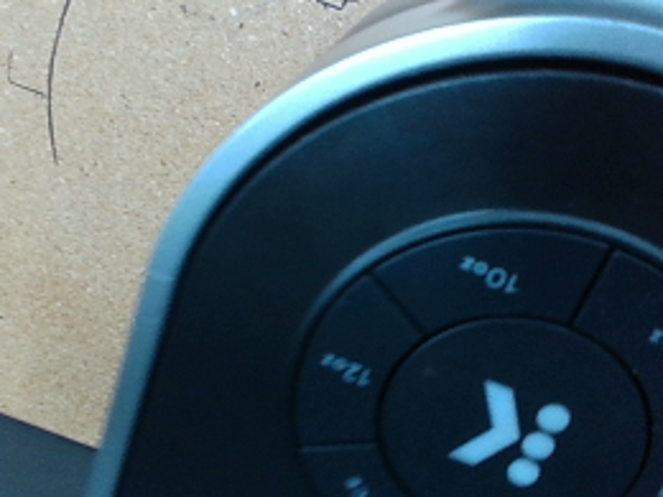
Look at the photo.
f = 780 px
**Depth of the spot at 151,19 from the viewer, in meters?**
0.419

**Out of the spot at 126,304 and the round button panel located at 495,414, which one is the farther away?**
spot at 126,304

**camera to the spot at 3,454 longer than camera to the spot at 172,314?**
Yes.

